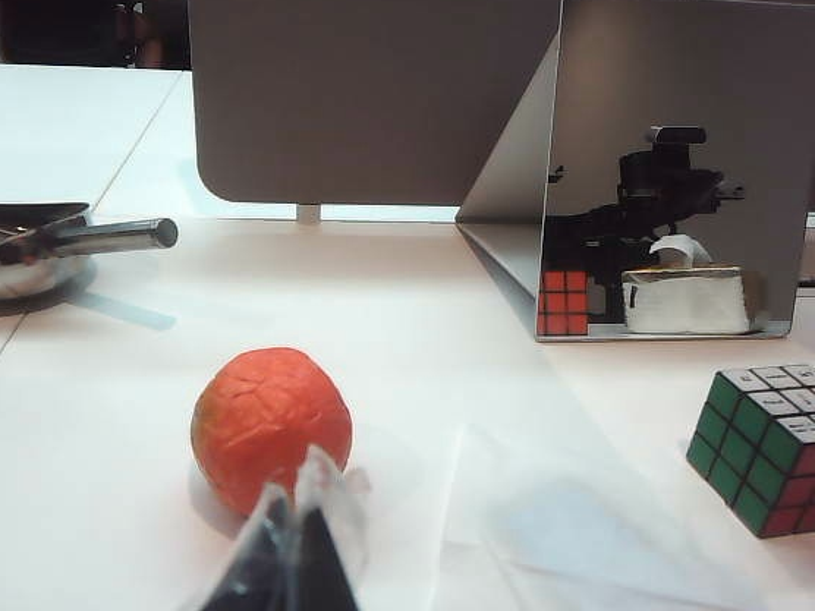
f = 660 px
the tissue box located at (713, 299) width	4.7 cm
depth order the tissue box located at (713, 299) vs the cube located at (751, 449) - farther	The tissue box
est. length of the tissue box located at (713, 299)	10.3 cm
